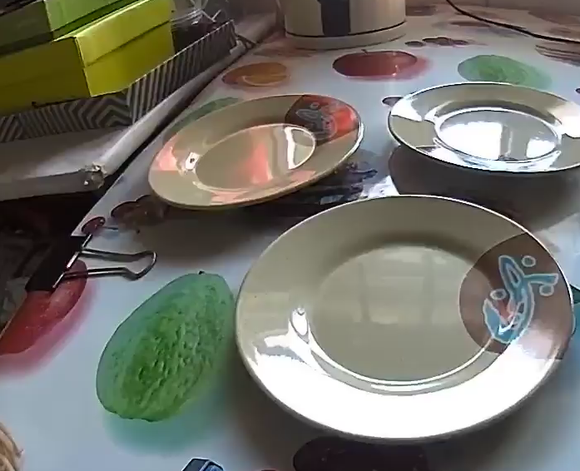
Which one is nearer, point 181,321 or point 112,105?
point 181,321

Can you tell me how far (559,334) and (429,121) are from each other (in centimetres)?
20.1

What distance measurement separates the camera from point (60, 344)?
0.847 feet

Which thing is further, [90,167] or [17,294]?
[17,294]

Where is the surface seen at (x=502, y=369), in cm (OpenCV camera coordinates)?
(8.2, 5.2, 18.2)

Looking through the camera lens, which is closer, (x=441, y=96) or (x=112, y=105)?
(x=441, y=96)

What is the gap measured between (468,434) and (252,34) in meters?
0.66

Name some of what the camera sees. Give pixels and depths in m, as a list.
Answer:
- far-middle plate (497,126): 0.334 m

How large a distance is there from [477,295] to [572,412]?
72 mm

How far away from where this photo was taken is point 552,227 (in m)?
0.25

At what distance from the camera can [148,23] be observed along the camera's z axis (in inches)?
20.78

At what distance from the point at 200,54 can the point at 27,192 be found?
0.797ft

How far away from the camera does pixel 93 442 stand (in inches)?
8.03

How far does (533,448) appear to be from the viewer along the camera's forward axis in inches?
6.25

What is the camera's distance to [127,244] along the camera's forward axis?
1.039 ft

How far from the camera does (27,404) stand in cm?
23.0

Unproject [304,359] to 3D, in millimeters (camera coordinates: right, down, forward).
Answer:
(5, 51, 209)

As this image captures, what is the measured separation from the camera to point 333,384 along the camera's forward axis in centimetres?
19.5
